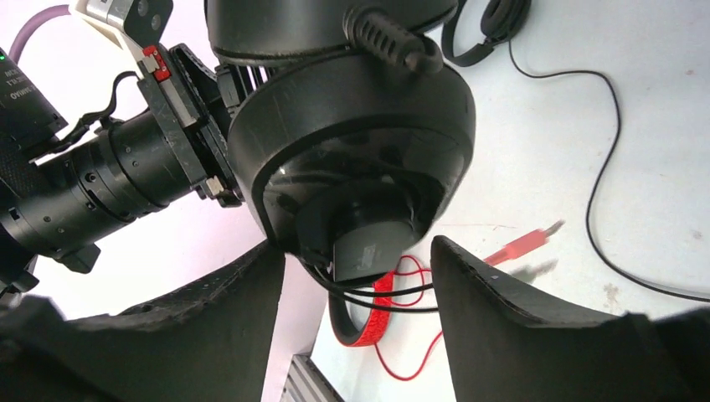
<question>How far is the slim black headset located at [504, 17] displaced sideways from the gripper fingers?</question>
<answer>The left/right gap between the gripper fingers and the slim black headset located at [504, 17] measures 7.2 in to the right.</answer>
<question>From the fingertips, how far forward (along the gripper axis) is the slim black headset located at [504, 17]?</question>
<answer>The gripper's remaining advance to be level with the slim black headset located at [504, 17] is 14.9 in.</answer>
